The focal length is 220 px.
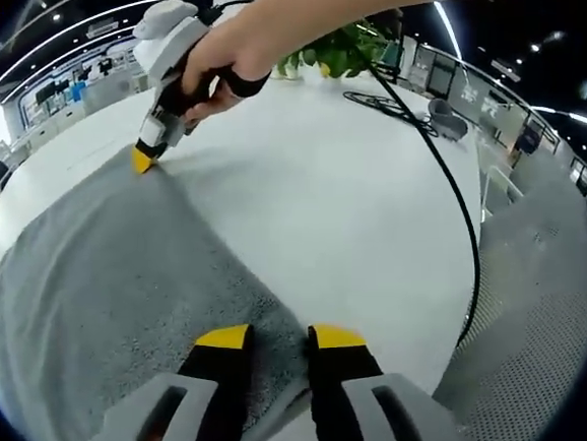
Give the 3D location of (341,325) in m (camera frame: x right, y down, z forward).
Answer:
(0.032, 0.068, 0.125)

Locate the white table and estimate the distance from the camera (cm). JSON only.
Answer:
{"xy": [317, 185], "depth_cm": 22.4}

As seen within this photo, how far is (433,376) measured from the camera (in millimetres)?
99

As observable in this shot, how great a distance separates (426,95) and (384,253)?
654.8cm

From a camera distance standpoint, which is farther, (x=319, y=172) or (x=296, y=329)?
(x=319, y=172)

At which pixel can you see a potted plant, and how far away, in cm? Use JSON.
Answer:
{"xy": [337, 53], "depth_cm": 48.3}

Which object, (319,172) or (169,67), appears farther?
(319,172)

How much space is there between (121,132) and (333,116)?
0.464 m

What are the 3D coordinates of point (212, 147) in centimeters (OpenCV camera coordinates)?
(-10.9, -9.9, 26.7)

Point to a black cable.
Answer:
[463, 208]

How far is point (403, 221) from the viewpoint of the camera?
0.203 metres

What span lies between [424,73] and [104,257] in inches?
275.45

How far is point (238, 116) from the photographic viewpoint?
0.360m

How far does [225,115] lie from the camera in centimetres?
36.3

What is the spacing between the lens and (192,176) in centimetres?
21.8

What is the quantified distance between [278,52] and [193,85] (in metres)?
0.085

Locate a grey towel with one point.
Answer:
(104, 276)

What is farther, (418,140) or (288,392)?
(418,140)

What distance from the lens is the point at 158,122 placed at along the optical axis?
15.8 centimetres

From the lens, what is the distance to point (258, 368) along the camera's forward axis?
0.097 metres

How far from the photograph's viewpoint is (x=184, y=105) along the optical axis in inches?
6.51
